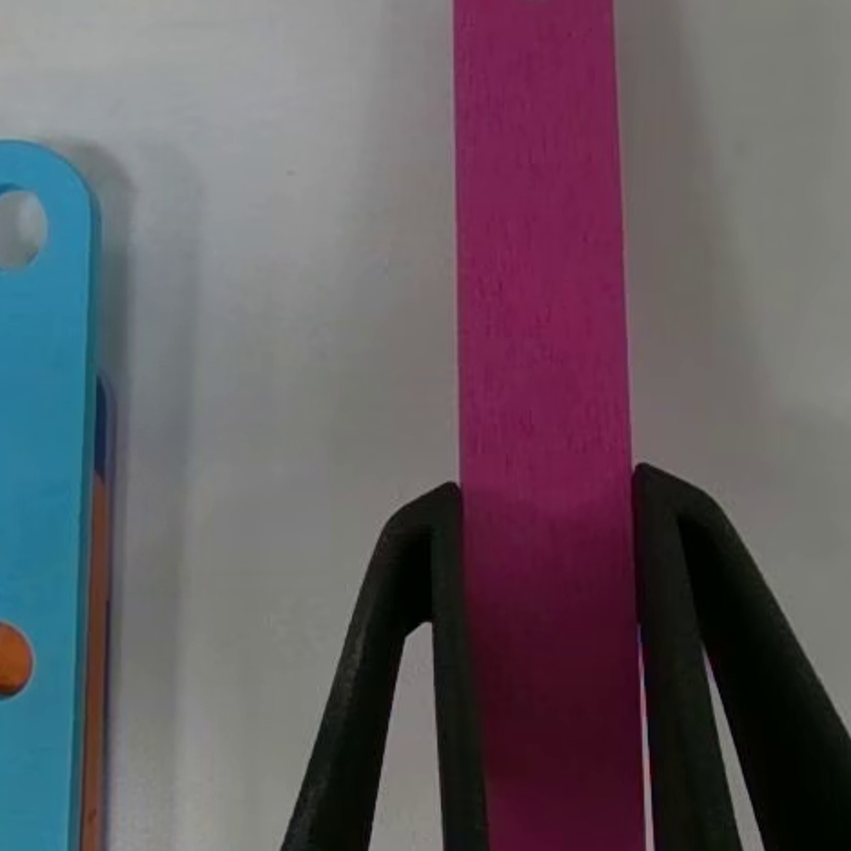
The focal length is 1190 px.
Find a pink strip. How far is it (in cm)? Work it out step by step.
Location: (536, 229)
Opposite edges: (464, 497), (631, 491)
Apparent span = √((631 - 464)² + (497 - 491)²) = 167 px
Real span ≈ 1.7 cm
Distance = focal length · real span / apparent span = 1190 · 1.7 / 167 = 12.1 cm
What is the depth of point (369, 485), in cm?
14.5
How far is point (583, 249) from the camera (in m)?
0.13
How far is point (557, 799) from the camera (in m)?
0.12
